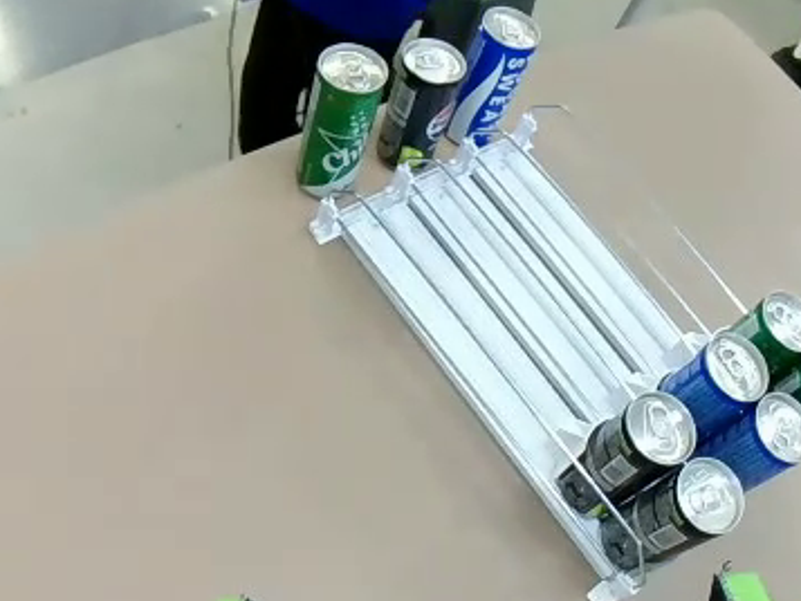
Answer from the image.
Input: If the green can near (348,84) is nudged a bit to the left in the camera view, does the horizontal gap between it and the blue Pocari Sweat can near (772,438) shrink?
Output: No.
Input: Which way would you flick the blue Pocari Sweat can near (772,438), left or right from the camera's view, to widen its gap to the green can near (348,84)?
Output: Right.
